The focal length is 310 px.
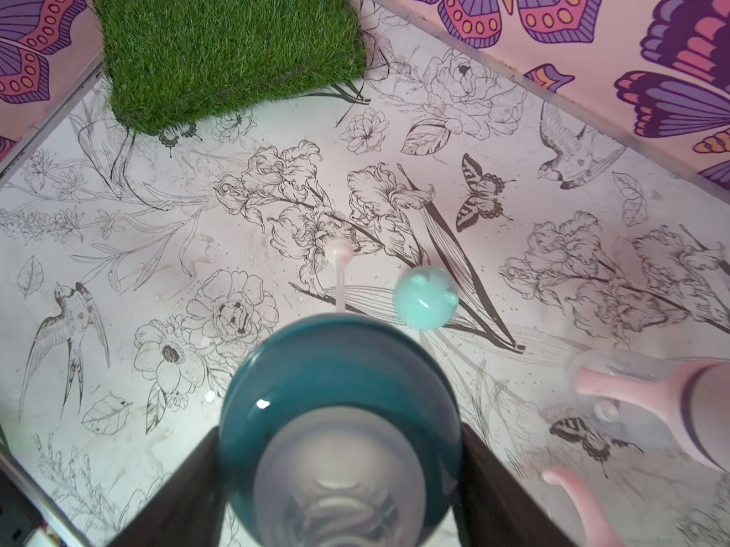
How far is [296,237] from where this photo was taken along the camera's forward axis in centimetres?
37.4

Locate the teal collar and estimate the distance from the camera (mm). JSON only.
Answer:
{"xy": [334, 364], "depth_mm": 75}

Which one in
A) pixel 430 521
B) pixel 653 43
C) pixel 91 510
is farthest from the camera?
pixel 653 43

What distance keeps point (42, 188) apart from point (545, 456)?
26.77 inches

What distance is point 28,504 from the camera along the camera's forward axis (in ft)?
1.00

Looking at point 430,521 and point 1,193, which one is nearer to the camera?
point 430,521

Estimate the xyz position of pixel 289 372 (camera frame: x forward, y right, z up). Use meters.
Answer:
(0.074, -0.019, -0.022)

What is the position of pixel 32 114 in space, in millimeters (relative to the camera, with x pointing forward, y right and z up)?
(427, -514, 229)

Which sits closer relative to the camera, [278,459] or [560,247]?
[278,459]

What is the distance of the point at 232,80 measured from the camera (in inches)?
14.15

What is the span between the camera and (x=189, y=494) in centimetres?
6.3

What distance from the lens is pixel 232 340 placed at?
1.145 ft

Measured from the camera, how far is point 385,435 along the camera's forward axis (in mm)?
72

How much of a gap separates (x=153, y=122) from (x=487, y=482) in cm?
48.0

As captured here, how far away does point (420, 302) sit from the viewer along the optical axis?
0.32m

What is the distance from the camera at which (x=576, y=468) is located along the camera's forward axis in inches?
13.51

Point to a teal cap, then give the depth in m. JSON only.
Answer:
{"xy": [425, 296], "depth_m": 0.317}

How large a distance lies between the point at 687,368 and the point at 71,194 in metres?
0.65

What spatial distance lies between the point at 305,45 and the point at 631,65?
0.38 metres
